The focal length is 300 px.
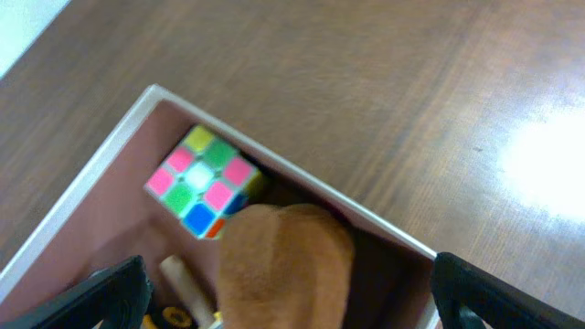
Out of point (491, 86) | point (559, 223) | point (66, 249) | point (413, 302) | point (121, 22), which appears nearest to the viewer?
point (413, 302)

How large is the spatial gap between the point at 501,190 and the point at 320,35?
0.20 metres

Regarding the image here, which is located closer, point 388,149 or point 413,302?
point 413,302

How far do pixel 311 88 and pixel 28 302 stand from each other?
25.0 cm

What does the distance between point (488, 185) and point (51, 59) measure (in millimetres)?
453

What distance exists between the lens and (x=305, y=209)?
0.17 metres

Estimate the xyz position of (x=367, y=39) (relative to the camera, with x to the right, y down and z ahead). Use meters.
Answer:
(0.068, -0.116, 0.273)

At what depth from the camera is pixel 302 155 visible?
0.822 feet

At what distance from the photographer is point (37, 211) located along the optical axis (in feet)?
0.90

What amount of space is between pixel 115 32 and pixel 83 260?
0.25 meters

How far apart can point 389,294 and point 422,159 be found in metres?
0.10

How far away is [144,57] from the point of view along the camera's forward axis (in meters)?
0.31

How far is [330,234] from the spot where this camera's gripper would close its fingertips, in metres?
0.07

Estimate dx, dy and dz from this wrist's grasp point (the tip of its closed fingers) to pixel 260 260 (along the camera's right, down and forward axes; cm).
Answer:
(-1.5, 1.4, 5.3)

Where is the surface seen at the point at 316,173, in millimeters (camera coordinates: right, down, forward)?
(19, 6, 245)

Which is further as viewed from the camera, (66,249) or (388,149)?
(388,149)

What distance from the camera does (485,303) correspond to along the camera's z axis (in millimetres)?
70

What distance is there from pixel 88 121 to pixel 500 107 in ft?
1.24

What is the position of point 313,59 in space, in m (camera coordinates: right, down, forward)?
(0.018, -0.098, 0.275)

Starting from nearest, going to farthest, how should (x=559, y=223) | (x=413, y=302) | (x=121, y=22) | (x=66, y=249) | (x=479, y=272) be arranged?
(x=479, y=272), (x=413, y=302), (x=66, y=249), (x=559, y=223), (x=121, y=22)

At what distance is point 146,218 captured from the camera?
0.794 ft

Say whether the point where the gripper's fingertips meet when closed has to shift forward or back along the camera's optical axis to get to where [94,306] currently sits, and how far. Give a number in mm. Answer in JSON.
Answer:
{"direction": "back", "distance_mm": 26}

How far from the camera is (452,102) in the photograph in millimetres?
244

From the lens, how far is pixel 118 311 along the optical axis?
80 mm

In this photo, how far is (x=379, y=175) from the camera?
23.6 cm

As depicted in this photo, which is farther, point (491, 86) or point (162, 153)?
point (491, 86)

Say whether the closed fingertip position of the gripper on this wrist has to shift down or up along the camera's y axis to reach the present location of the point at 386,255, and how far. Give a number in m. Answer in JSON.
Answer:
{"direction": "down", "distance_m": 0.032}
